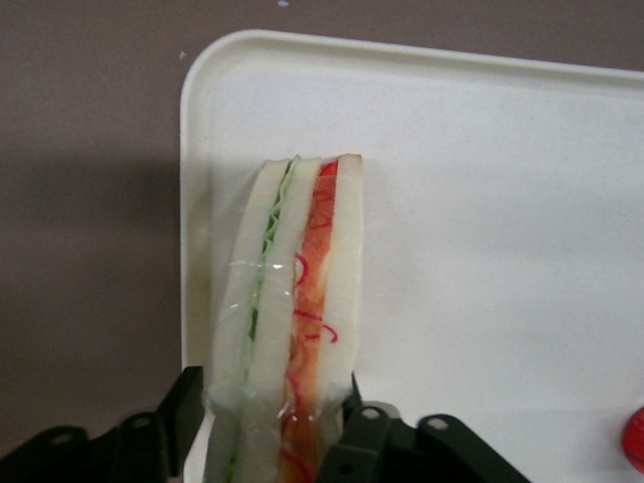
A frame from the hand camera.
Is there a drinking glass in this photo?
No, there is no drinking glass in view.
The sandwich at <292, 313> — depth, in cm? Leave out the unit.
12.8
Could you work out the distance between the spot at <182, 446> and the sandwich at <292, 313>, in cm? Leave out the unit.
5.1
I'd like the distance from the camera to the spot at <182, 446>. Answer in cm. Leave out the unit.
11.6
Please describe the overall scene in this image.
A sandwich in clear wrapping, with green and reddish-orange fillings between layers of white bread, is positioned between the black jaws of a gripper. Beneath it is a cream tray with rounded corners, resting on a brown surface. Part of a red object is visible at the right edge of the image.
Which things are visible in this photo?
The photo shows a wrapped sandwich, a cream tray, a black gripper, a brown surface and part of a red object.
